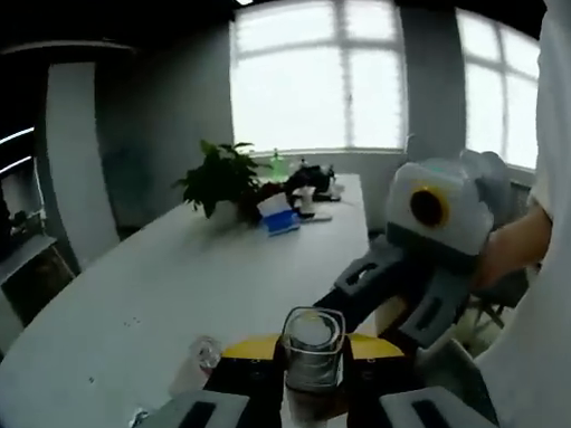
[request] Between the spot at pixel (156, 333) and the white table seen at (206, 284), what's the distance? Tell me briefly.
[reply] Straight line: 0.22 m.
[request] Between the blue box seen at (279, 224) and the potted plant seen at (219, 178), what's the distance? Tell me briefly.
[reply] Straight line: 0.32 m.
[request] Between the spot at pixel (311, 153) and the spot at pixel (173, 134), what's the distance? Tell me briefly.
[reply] Straight line: 1.59 m.
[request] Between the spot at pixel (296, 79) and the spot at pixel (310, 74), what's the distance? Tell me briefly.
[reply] Straight line: 0.14 m.
